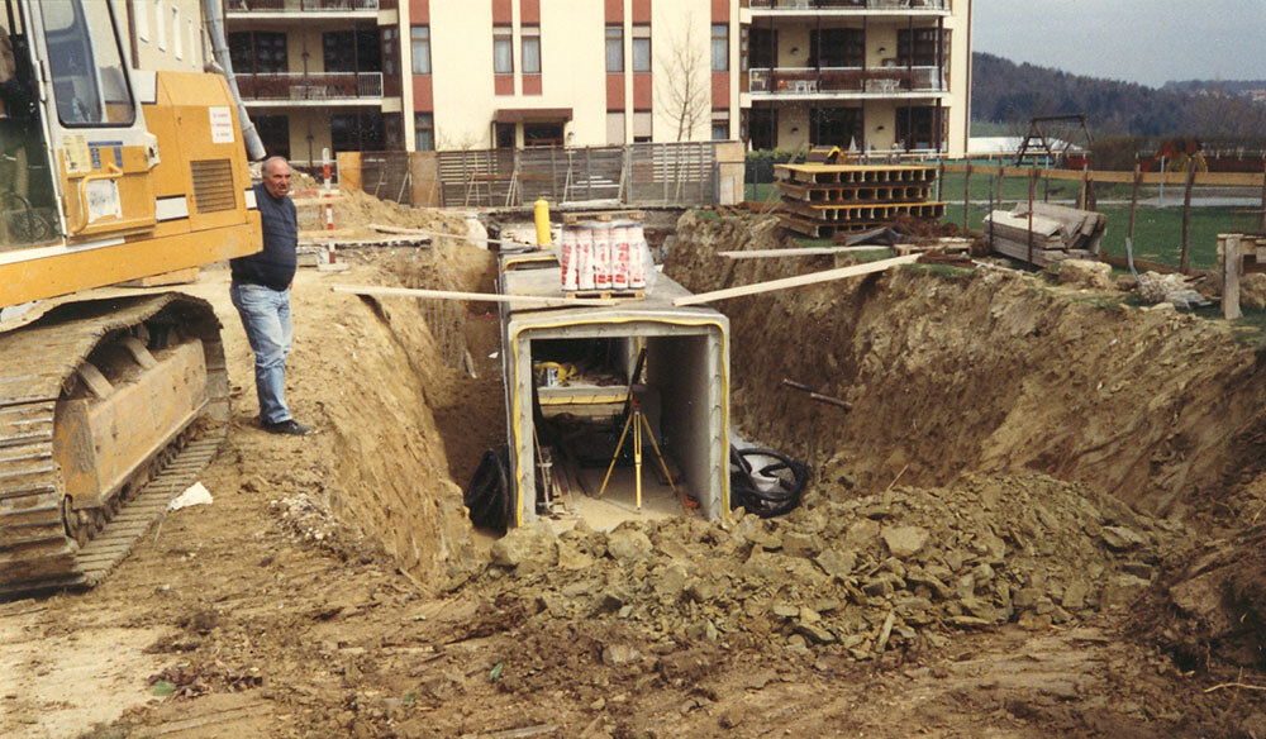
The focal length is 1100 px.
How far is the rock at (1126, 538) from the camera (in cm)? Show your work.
Edge pixels: (1101, 537), (1146, 540)
Actual size ~ 28.9 cm
Apparent size = sqrt((1146 - 1101)**2 + (540 - 537)**2) = 45 px
Distance from the camera = focal length * actual size / apparent size = 1100 * 28.9 / 45 = 706.4 cm
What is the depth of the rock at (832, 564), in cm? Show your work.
Edge pixels: (814, 559), (857, 559)
Actual size ~ 26.6 cm
Apparent size = 857 - 814 = 43 px
Distance from the camera = focal length * actual size / apparent size = 1100 * 26.6 / 43 = 680.5 cm
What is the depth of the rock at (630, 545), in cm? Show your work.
Edge pixels: (606, 546), (653, 546)
Actual size ~ 32.0 cm
Apparent size = 653 - 606 = 47 px
Distance from the camera = focal length * actual size / apparent size = 1100 * 32.0 / 47 = 748.9 cm
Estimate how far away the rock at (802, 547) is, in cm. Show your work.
Edge pixels: (782, 542), (822, 548)
Actual size ~ 26.3 cm
Apparent size = sqrt((822 - 782)**2 + (548 - 542)**2) = 40 px
Distance from the camera = focal length * actual size / apparent size = 1100 * 26.3 / 40 = 723.2 cm
